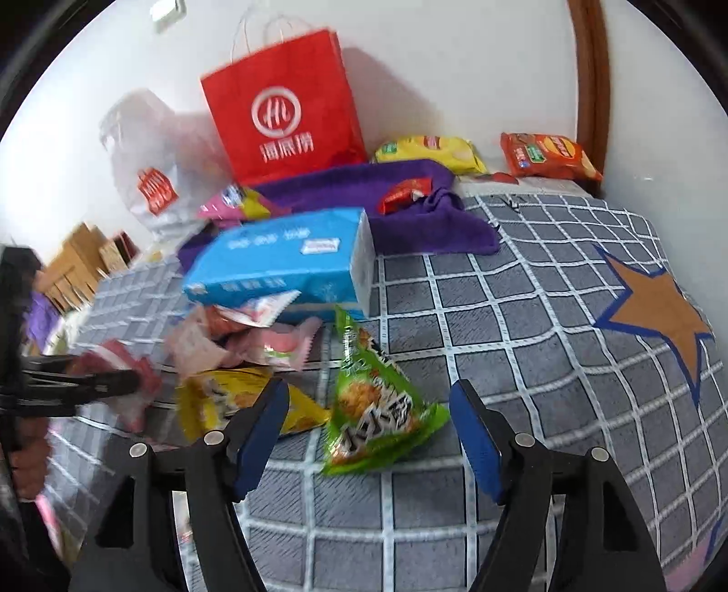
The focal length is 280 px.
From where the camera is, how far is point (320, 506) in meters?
0.121

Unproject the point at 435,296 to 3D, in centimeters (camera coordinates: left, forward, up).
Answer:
(-5.2, 22.0, 1.1)

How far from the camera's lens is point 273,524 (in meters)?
0.117

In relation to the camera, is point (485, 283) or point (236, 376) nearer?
point (236, 376)

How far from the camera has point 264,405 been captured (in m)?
0.086

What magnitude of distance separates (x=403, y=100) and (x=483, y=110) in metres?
0.154

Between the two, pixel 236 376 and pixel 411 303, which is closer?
pixel 236 376

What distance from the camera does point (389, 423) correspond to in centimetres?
11.9

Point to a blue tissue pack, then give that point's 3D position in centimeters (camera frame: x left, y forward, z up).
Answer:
[282,264], at (6.1, 18.8, 3.2)

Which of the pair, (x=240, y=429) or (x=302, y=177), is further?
(x=302, y=177)

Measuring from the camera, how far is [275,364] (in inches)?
7.08

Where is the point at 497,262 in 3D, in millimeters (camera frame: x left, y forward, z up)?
(-116, 233, 43)

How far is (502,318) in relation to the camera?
0.190 m

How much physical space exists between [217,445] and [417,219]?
22.9 centimetres

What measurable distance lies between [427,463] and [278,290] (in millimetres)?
149

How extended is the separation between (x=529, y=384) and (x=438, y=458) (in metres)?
0.074

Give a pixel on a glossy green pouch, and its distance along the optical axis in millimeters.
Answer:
(377, 409), 119 millimeters

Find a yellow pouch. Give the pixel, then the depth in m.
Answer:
(227,401), 0.126 m

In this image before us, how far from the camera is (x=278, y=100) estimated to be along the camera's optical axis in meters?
0.323

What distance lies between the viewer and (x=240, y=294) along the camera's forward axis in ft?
0.658
